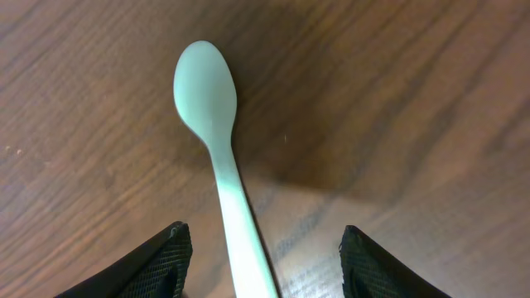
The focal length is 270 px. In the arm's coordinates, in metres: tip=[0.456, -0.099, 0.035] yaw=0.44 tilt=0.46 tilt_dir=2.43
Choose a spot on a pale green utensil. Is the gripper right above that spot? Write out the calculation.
Pale green utensil: at (203, 84)
Where the gripper would land: (279, 214)
Offset right in the picture: about -0.038 m
Offset up in the picture: about 0.067 m
Picture right, in the arm's axes = (cos(yaw), sin(yaw)) = (cos(0.44), sin(0.44)) = (0.905, 0.426)
Picture up, in the arm's axes = (-sin(yaw), cos(yaw)) = (-0.426, 0.905)
Move = offset right * picture right + offset up * picture up = -0.038 * (0.905, 0.426) + 0.067 * (-0.426, 0.905) = (-0.063, 0.044) m
Goal = tip + move = (0.456, -0.099) + (-0.063, 0.044) = (0.393, -0.055) m
Distance to move = sqrt((-0.063)^2 + 0.044^2) = 0.077 m
Lined up (within 0.02 m)? 0.077 >= 0.02, so no
